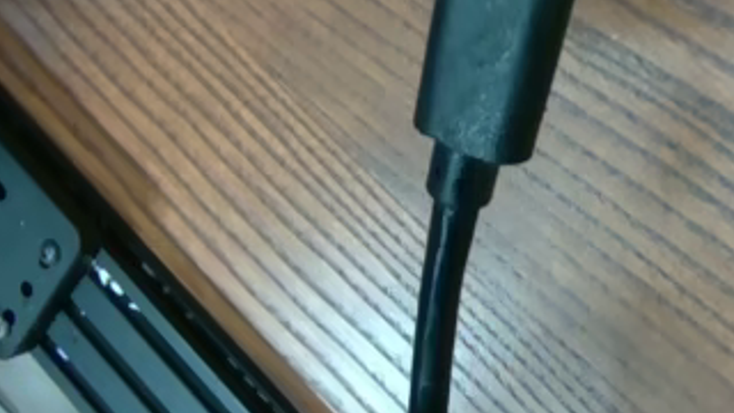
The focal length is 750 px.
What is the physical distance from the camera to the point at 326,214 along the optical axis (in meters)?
0.257

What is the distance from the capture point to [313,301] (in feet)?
0.864

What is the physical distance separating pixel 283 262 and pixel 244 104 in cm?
5.7

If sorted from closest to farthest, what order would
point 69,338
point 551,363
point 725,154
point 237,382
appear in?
point 725,154 → point 551,363 → point 237,382 → point 69,338

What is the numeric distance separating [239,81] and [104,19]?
64 millimetres

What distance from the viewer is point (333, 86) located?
249 mm

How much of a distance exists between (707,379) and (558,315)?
0.154ft

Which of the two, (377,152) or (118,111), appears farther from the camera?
(118,111)

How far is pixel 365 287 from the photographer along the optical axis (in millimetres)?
253

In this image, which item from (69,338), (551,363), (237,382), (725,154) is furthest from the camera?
(69,338)

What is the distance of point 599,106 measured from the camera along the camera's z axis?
0.212m

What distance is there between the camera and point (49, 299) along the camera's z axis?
27.9 cm

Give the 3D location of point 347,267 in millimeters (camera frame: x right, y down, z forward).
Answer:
(-6, 21, 256)

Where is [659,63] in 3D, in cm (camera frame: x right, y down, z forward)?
(8.3, -4.1, 20.4)

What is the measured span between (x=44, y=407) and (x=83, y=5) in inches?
54.93

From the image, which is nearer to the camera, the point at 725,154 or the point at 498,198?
the point at 725,154

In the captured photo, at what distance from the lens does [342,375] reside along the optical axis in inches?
10.31

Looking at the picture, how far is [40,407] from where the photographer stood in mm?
1503

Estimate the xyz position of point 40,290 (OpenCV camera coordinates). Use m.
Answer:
(-0.117, 0.030, 0.280)

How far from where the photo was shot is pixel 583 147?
216 mm

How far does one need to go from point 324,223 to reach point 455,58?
0.185 metres

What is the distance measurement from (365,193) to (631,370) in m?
0.101

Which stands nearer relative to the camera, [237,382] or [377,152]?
[377,152]
